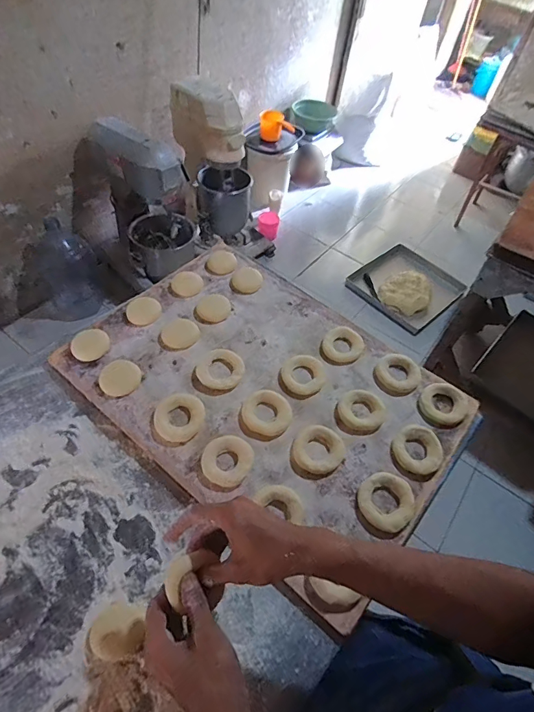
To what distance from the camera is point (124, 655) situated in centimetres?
45.1

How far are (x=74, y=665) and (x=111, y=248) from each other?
74.04 inches

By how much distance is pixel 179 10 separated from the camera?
1858 mm

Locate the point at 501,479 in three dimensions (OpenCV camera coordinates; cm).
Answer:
(91.0, 48.0, 157.4)

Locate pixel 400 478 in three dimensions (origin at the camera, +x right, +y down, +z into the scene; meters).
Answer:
(0.194, 0.178, 0.587)

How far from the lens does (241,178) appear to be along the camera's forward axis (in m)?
1.961

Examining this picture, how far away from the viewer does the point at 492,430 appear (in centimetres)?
181.1

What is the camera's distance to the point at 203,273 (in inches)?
32.03

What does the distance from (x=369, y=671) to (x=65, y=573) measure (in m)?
0.401

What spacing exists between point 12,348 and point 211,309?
1375mm

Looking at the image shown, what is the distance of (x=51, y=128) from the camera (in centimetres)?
162.1

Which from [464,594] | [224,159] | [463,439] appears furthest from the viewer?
[224,159]

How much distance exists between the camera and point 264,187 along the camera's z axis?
263.3 centimetres

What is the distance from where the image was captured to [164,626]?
1.275 ft

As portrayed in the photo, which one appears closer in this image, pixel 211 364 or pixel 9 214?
pixel 211 364

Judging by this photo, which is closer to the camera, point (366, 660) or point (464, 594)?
point (464, 594)

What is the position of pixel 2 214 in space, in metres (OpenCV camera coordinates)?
(-1.049, -0.561, 1.605)

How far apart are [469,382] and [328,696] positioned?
58.05 inches

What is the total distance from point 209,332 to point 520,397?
4.814 feet

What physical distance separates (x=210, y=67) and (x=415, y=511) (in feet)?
7.759

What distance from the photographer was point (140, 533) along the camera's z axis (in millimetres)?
541

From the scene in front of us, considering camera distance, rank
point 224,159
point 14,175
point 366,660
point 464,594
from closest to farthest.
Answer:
1. point 464,594
2. point 366,660
3. point 14,175
4. point 224,159
